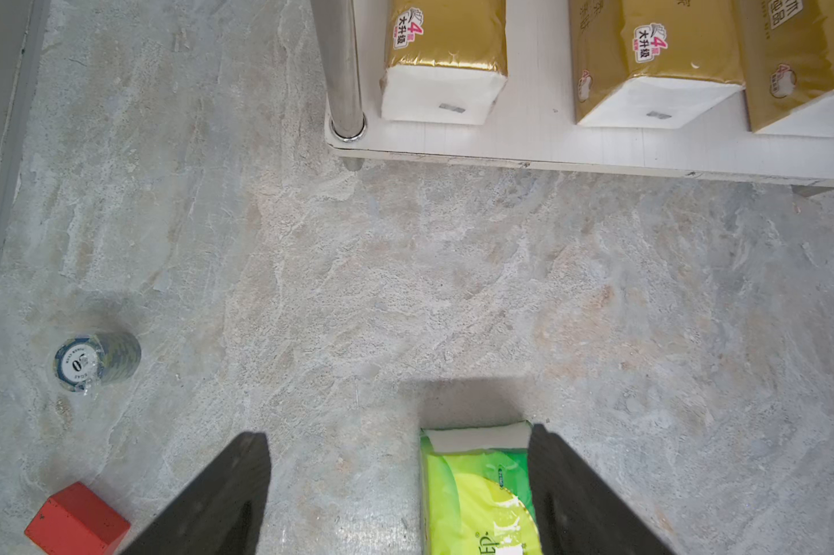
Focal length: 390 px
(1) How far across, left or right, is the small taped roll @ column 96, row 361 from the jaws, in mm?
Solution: The lateral offset of the small taped roll @ column 96, row 361 from the gripper fingertips is 229 millimeters to the left.
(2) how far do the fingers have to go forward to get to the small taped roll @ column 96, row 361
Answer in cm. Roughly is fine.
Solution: Looking down the gripper's axis, the fingertips are behind the small taped roll @ column 96, row 361 by 15 centimeters.
